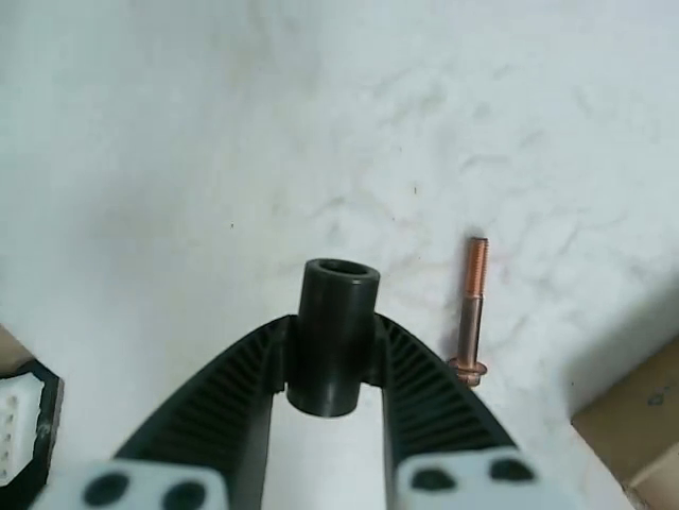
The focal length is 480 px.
### Give me the range from the camera to the black sleeve seen at (340, 298).
A. 8 cm
B. 29 cm
C. 12 cm
D. 19 cm
C

### Say the depth of the copper bolt seen at (473, 308).
A. 23 cm
B. 11 cm
A

### Which one is more distant from the lens: the point at (503, 466) or the point at (368, 231)?
A. the point at (368, 231)
B. the point at (503, 466)
A

